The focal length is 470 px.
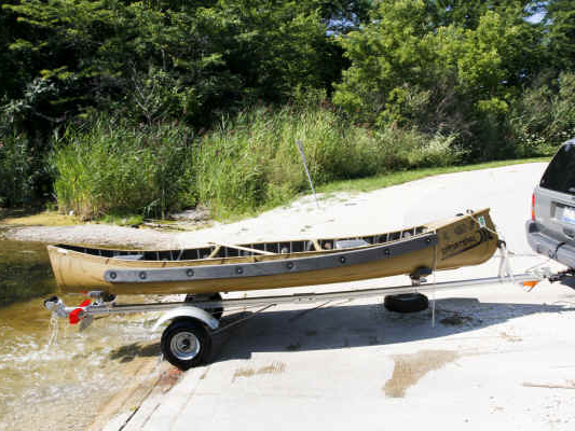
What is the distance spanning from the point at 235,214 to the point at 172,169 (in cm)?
315

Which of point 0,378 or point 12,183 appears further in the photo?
point 12,183

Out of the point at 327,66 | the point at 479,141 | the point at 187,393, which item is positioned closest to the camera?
the point at 187,393

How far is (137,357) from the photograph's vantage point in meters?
5.32

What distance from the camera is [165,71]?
19202mm

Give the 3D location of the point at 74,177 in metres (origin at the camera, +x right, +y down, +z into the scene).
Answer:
(-6.03, -1.09, 13.38)

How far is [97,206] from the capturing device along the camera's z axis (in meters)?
13.2

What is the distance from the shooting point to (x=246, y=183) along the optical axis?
1328cm

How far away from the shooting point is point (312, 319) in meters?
5.69

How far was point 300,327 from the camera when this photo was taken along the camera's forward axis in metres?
5.51

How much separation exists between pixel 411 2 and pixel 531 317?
17488mm

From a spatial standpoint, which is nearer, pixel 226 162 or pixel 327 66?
pixel 226 162

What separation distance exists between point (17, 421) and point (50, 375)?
85cm

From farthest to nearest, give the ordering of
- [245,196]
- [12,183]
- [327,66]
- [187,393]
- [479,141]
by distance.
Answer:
[327,66]
[479,141]
[12,183]
[245,196]
[187,393]

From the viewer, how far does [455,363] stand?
13.8 ft

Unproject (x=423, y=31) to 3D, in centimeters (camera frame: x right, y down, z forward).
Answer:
(629, -850, 2155)

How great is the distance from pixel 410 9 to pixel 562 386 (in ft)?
61.4

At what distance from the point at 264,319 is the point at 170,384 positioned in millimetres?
1603

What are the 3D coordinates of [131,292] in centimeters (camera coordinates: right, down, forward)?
(-158, 78, 475)

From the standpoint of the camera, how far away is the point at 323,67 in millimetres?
27300

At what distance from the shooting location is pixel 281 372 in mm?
4451

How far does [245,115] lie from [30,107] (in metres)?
8.41
